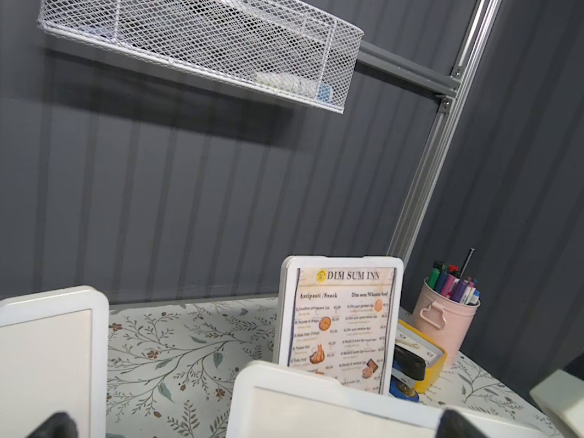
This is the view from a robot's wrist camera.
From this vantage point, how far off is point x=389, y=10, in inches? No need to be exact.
Roughly 27 inches from the viewpoint.

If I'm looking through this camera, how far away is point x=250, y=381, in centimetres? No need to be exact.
22 centimetres from the camera.

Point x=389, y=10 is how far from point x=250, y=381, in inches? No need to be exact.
approx 26 inches

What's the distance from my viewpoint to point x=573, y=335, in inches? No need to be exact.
27 inches from the camera.

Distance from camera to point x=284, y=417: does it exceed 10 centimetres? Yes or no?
yes

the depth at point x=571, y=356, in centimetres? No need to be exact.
The depth is 68 centimetres.

